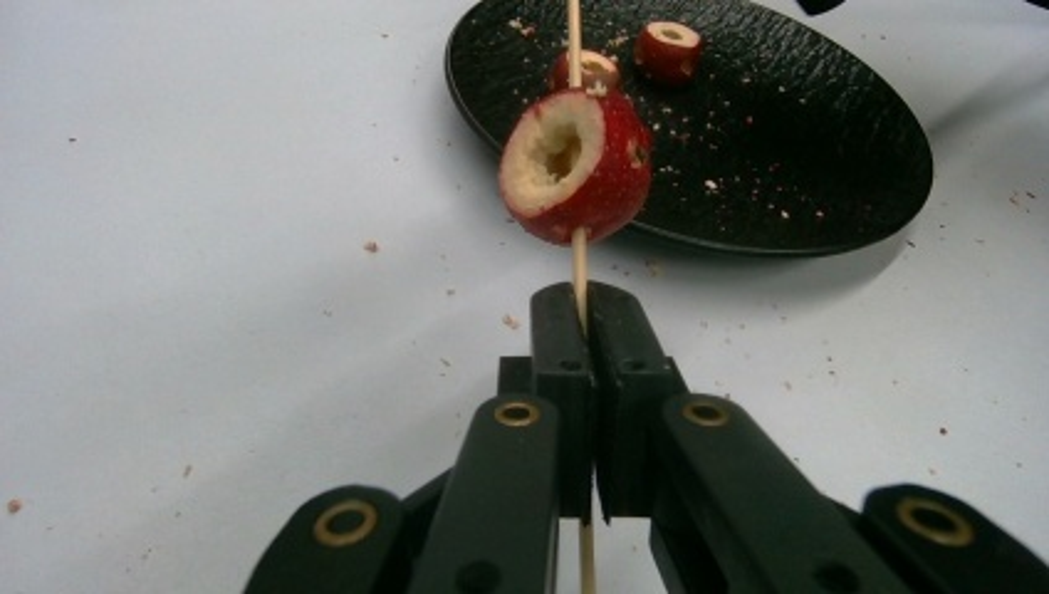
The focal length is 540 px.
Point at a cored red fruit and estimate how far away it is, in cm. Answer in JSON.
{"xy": [572, 167], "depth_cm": 9.2}
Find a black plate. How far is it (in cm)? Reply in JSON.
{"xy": [792, 157], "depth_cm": 22.8}
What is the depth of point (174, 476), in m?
0.13
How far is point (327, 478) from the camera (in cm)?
13.3
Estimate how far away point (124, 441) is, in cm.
13.2
